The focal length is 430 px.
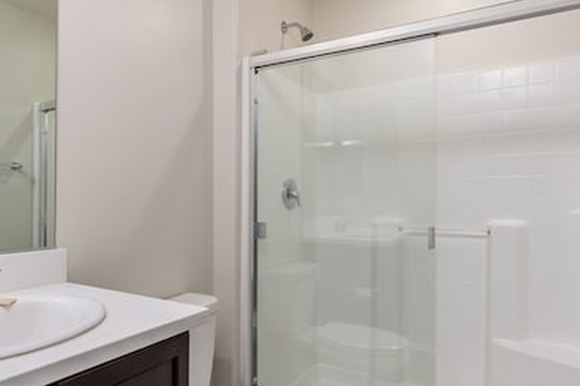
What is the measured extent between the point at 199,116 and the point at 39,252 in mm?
965

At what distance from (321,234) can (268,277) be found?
39 centimetres

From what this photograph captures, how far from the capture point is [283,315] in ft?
6.95

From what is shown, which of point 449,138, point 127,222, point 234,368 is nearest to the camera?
point 127,222

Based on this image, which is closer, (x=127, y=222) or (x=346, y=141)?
(x=127, y=222)

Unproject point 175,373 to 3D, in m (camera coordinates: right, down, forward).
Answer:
(-0.26, 0.40, 0.93)

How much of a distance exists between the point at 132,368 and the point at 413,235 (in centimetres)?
146

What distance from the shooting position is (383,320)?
213 cm

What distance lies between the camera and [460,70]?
2.39 m

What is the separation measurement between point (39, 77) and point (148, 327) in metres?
0.88

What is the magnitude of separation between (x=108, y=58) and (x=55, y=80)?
0.78ft

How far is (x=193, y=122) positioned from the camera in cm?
187

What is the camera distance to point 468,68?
2.38m

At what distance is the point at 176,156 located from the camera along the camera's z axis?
1751 mm

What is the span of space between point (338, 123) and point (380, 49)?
0.50m

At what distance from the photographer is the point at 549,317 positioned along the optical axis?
85.4 inches

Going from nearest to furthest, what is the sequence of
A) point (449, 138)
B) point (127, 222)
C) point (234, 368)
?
point (127, 222) → point (234, 368) → point (449, 138)

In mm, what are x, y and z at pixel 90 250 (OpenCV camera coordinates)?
(-658, 190, 1340)

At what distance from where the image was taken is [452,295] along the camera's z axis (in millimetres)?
2330

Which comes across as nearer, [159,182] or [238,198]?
[159,182]

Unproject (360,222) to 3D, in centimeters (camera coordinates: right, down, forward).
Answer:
(33, 15, 214)

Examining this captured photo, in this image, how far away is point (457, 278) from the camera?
2324 millimetres

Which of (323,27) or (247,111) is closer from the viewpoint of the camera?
(247,111)
